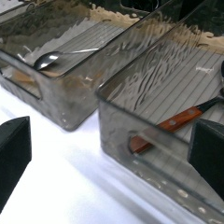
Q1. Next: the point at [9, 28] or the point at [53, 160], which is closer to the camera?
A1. the point at [53, 160]

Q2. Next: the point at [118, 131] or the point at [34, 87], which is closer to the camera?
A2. the point at [118, 131]

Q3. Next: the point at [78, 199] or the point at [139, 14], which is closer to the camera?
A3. the point at [78, 199]

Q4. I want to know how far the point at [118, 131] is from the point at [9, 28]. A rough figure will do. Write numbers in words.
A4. twenty-four centimetres

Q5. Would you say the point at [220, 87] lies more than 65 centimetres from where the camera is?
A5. no

